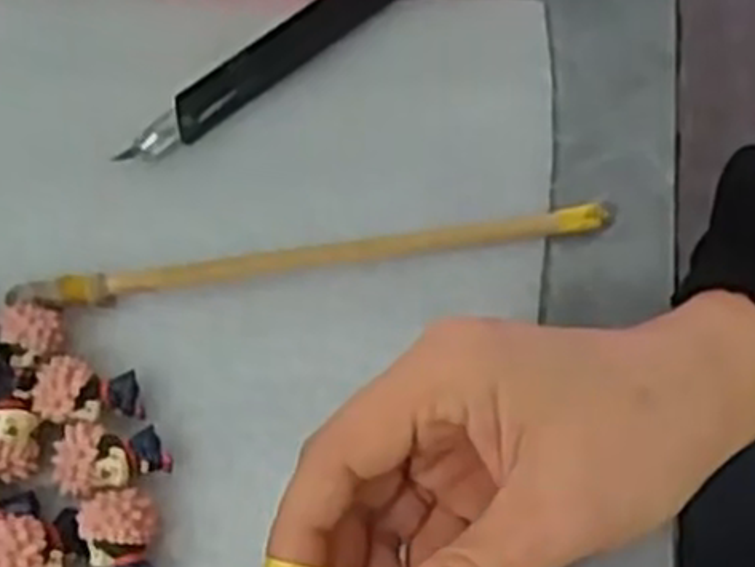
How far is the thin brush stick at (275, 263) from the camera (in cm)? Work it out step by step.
Edge pixels: (9, 301), (613, 218)
Actual size ≈ 18.7 cm
Apparent size = sqrt((613 - 9)^2 + (301 - 218)^2) = 610 px
Focal length ≈ 1190 px
Distance from the camera = focal length * actual size / apparent size = 1190 * 18.7 / 610 = 36.5 cm
